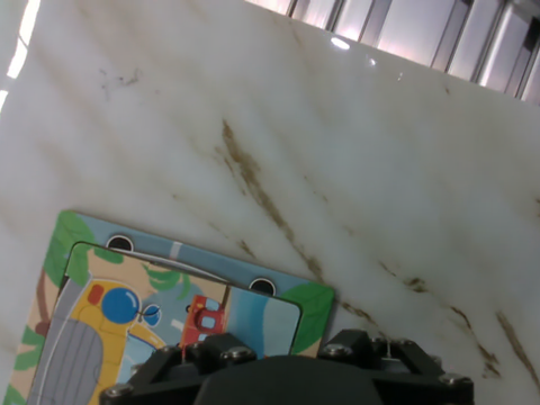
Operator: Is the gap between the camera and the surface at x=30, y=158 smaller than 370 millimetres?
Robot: yes
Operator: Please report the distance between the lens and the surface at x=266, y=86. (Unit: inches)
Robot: 10.4 inches or so.
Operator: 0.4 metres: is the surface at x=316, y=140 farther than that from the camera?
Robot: no
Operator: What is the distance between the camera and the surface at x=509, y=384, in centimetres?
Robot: 25.7 centimetres, roughly.
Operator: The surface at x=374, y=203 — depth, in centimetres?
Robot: Looks like 26.1 centimetres.
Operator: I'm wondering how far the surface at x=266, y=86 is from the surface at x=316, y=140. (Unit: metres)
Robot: approx 0.038 metres
